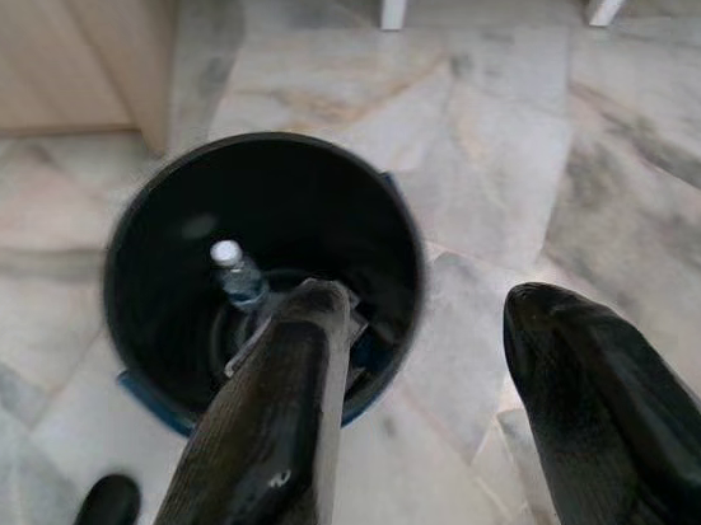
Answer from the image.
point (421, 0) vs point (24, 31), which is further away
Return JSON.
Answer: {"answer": "point (421, 0)"}
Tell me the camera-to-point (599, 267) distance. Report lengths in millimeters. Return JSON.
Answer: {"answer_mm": 792}
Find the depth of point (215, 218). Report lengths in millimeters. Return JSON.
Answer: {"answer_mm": 586}
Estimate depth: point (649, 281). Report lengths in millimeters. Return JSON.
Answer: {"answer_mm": 788}
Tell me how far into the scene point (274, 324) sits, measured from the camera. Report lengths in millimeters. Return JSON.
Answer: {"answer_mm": 75}
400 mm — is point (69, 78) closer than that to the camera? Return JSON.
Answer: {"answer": false}
